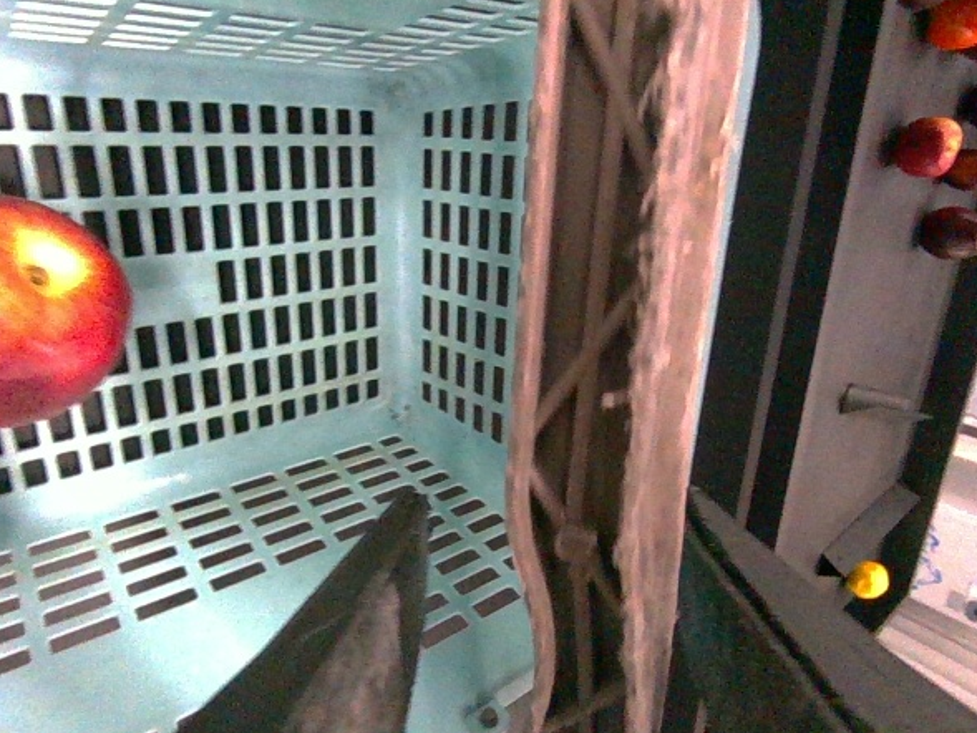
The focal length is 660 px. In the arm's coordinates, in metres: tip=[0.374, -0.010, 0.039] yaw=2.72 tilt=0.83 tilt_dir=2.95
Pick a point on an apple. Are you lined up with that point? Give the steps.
Apple: at (47, 300)
Going straight down, the gripper lands at: (89, 282)
Error right in the picture ≈ -0.015 m
Error up in the picture ≈ -0.002 m
Picture right, in the arm's axes = (cos(yaw), sin(yaw)) = (cos(2.72), sin(2.72)) = (-0.912, 0.409)
Picture up, in the arm's axes = (-sin(yaw), cos(yaw)) = (-0.409, -0.912)
Move = error right * picture right + error up * picture up = -0.015 * (-0.912, 0.409) + (-0.002) * (-0.409, -0.912) = (0.014, -0.004) m
Target = tip + move = (0.374, -0.010) + (0.014, -0.004) = (0.388, -0.014) m
Distance to move = sqrt(0.014^2 + (-0.004)^2) = 0.015 m
Lined up (within 0.02 m)? 0.015 < 0.02, so yes
